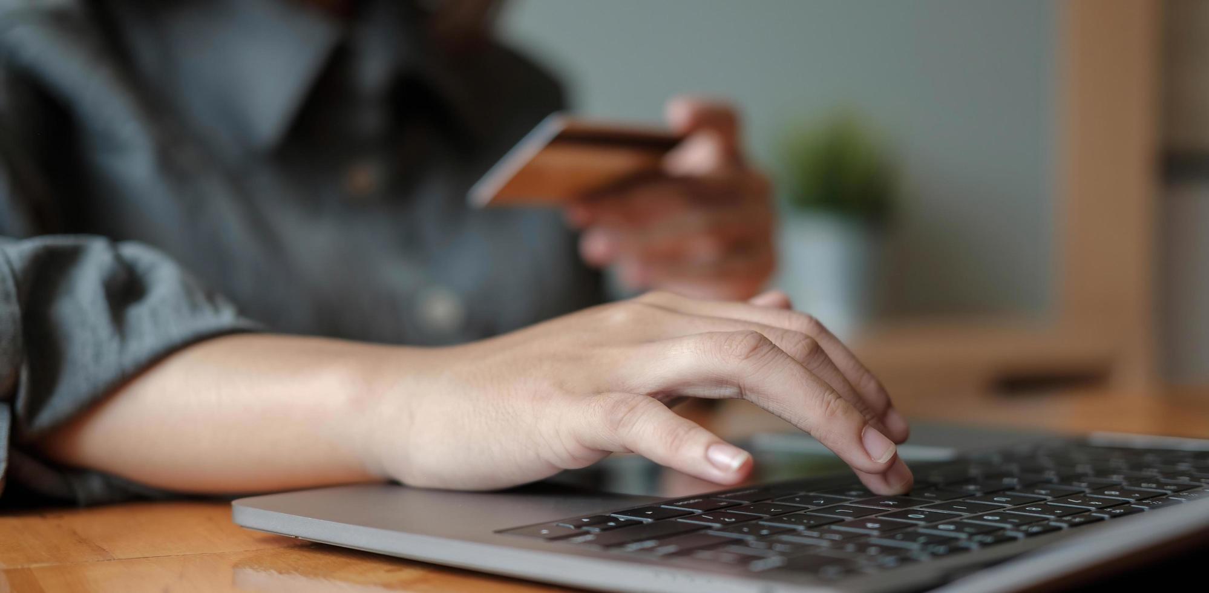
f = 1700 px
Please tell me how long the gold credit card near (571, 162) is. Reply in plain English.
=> In the real world, the longest dimension of the gold credit card near (571, 162) is about 7.9 cm.
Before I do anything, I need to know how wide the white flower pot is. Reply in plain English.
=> Edge to edge, the white flower pot spans 8.5 cm.
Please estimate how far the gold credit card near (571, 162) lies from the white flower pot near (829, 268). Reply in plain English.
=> The distance of the gold credit card near (571, 162) from the white flower pot near (829, 268) is about 73.4 cm.
